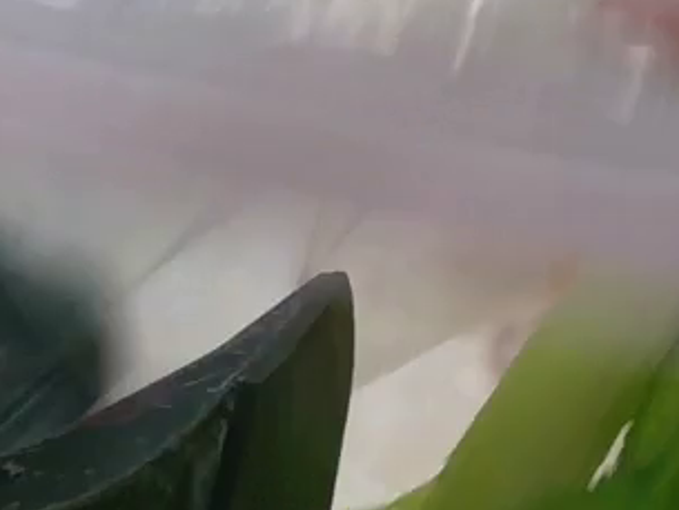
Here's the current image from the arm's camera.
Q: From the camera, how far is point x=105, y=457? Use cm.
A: 8.6 centimetres
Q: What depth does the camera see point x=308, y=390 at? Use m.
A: 0.121 metres
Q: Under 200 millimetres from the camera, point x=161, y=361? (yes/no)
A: No
